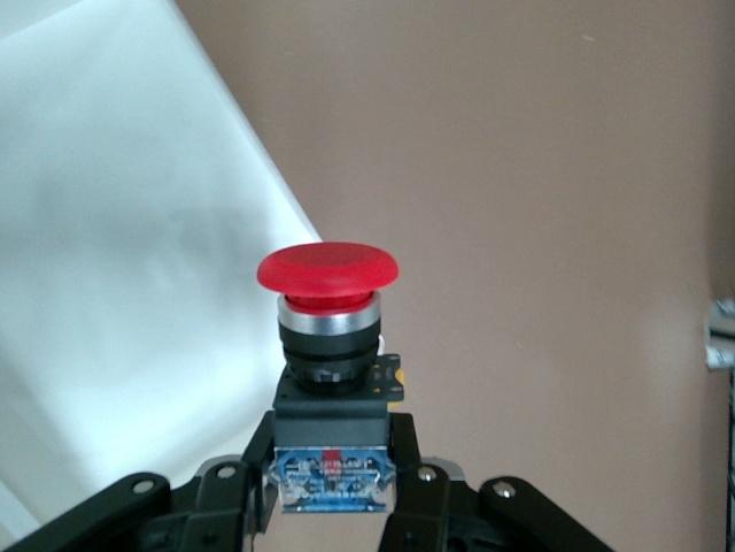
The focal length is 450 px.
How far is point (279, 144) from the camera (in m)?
0.398
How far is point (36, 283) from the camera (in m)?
0.260
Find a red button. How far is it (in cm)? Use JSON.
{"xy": [323, 276], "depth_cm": 11.5}
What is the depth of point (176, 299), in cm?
28.7
